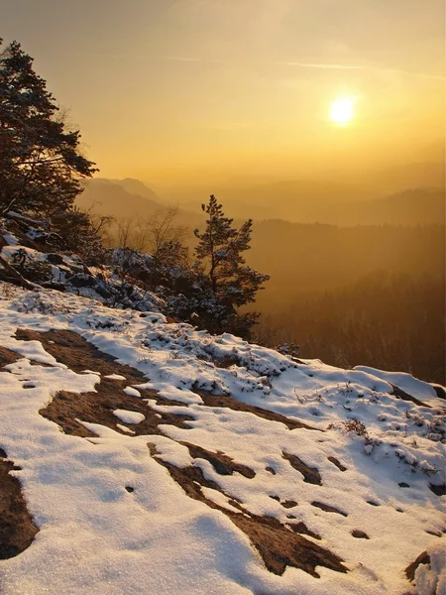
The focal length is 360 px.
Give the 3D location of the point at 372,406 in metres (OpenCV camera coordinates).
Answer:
(3.13, 2.28, 7.49)

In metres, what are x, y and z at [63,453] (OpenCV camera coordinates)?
(-1.62, 1.59, 3.63)

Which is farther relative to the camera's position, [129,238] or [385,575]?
[129,238]

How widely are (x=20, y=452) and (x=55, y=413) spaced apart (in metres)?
0.96

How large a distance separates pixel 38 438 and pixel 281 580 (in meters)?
2.73

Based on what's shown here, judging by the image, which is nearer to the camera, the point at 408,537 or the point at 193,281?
the point at 408,537

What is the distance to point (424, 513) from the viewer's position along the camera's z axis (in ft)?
15.8

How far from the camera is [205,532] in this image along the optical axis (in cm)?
293

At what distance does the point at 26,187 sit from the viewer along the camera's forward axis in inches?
604

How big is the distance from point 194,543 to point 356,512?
2530mm

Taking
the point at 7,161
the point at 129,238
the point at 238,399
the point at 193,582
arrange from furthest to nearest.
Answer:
the point at 129,238 → the point at 7,161 → the point at 238,399 → the point at 193,582

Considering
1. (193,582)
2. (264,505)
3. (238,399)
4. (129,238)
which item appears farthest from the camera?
(129,238)

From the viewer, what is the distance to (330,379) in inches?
335

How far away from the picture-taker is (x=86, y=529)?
2811 mm

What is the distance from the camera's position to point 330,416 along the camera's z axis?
697 cm

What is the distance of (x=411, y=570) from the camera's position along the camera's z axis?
3.34 m

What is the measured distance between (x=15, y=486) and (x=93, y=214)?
20.8 metres

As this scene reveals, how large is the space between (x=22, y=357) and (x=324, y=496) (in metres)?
5.24

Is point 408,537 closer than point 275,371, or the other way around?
point 408,537

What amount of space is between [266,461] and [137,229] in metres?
19.3

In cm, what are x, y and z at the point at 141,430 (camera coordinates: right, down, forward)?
(-113, 184, 493)

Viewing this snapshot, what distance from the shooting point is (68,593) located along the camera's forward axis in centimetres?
225

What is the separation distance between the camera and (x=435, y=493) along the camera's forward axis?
5363 mm
